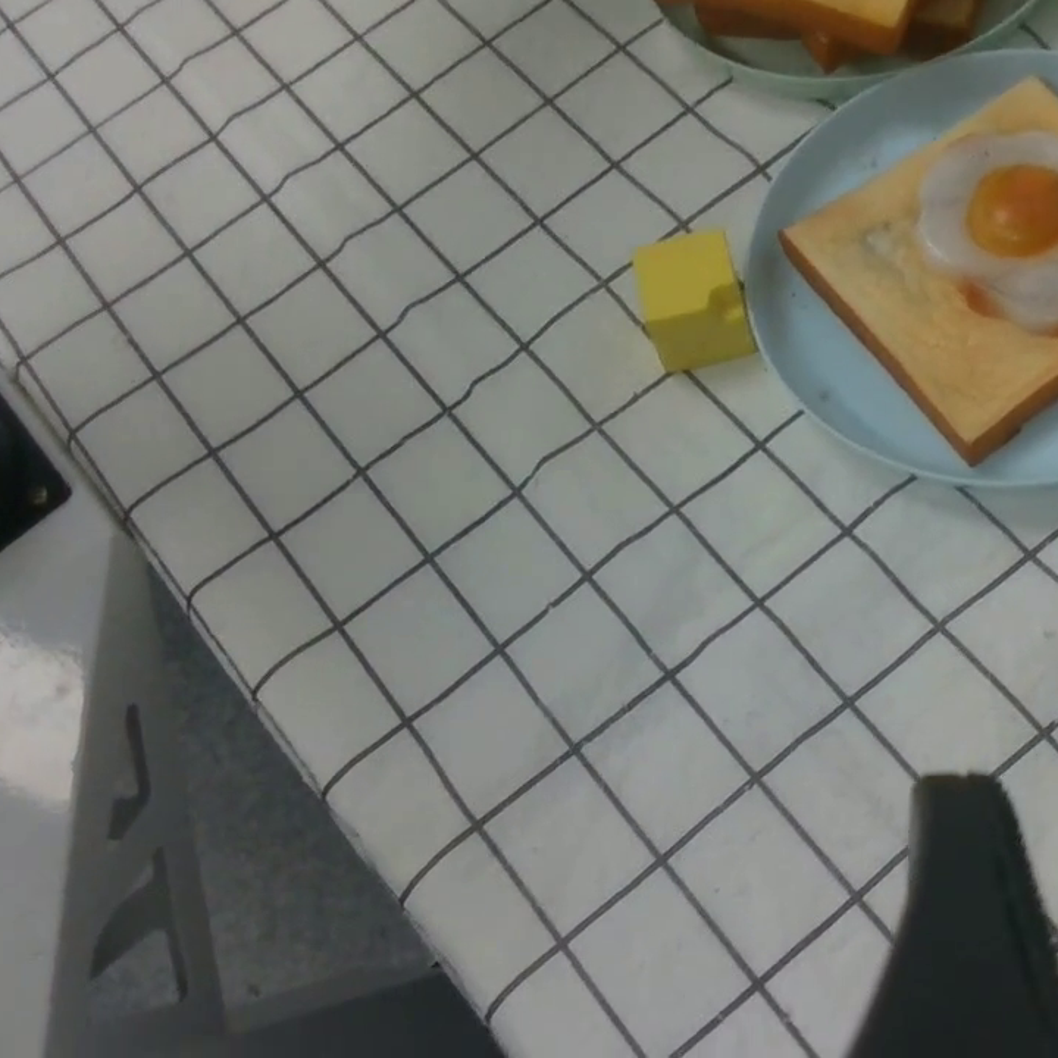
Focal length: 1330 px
- Does the yellow cube at <686, 274> measure wider than 2 inches across? Answer yes or no.
= no
- What is the depth value of the yellow cube at <686, 274>? In inches, please. Roughly is fine. Leave out the unit.
= 19
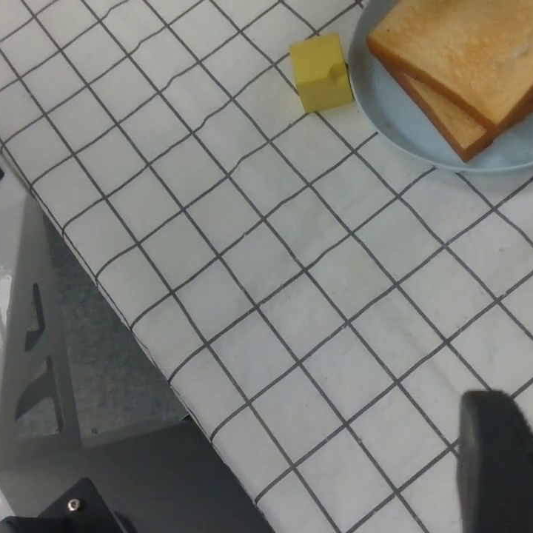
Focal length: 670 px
- What is the depth value of the yellow cube at <319, 67>? In inches, please. Roughly is fine. Leave out the unit.
= 18
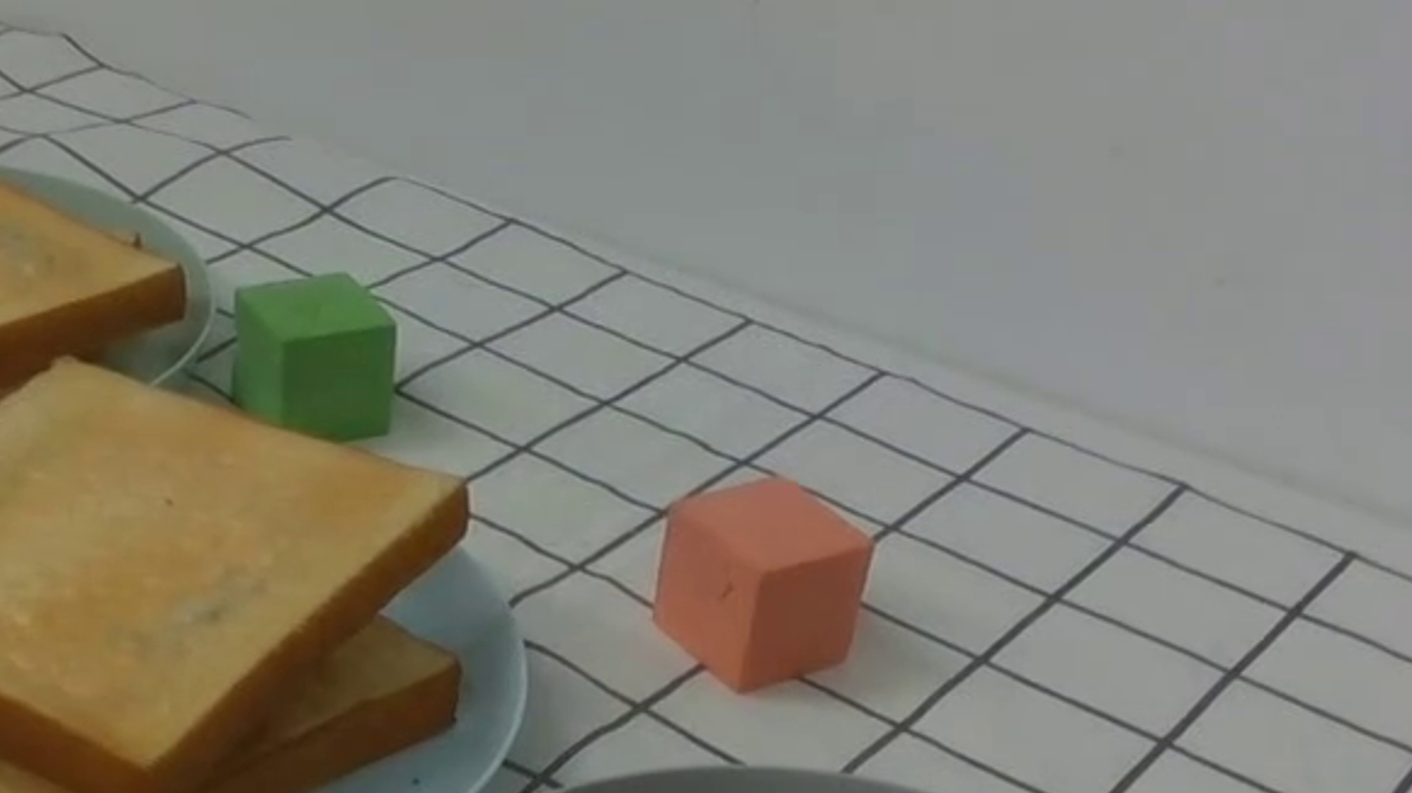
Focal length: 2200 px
- What is the depth value of the pink cube at <765, 554>? In inches, please. Roughly is fine. Leave out the unit.
= 20
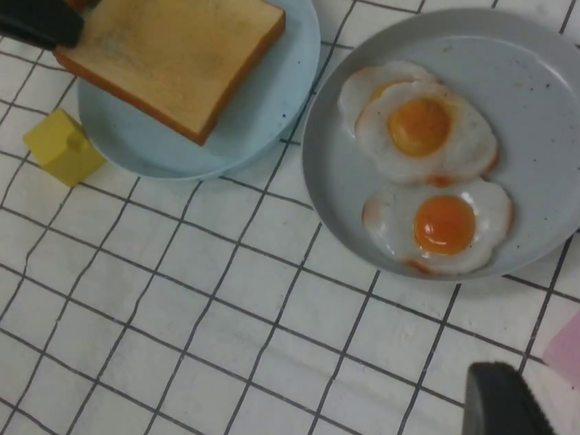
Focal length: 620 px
- What is the depth value of the light-blue plate at <139, 145>? In inches, please. Roughly is fine. Leave out the unit.
= 18
